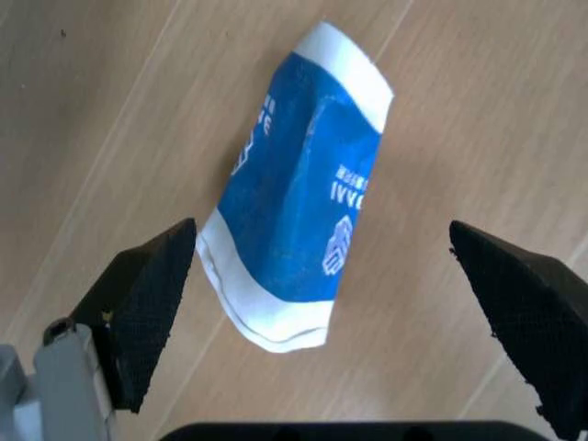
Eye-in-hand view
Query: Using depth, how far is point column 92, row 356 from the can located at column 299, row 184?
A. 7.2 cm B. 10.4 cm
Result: B
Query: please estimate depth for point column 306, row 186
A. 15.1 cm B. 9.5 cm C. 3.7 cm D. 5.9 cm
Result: A
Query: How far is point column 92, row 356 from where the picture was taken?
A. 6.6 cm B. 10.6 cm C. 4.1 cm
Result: A
